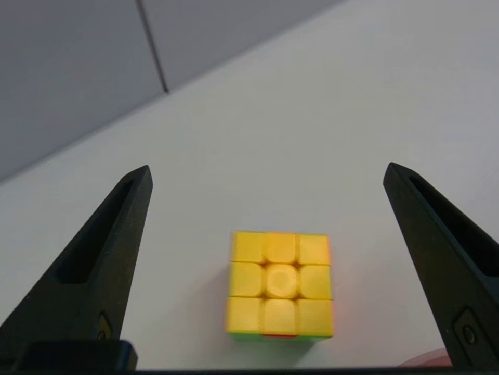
**How wide does the cube seen at (279, 295) measure (mm)? Reply in plain English.**
Roughly 54 millimeters.

